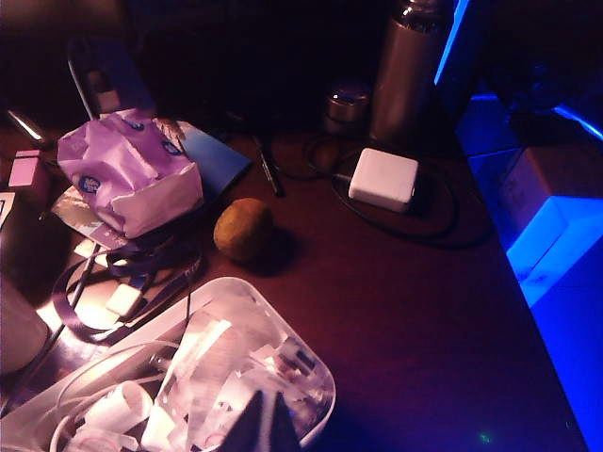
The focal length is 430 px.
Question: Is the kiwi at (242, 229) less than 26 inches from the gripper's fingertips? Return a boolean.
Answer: true

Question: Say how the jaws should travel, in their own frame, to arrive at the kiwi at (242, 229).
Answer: left 2.5 inches, down 5.5 inches, forward 12.9 inches

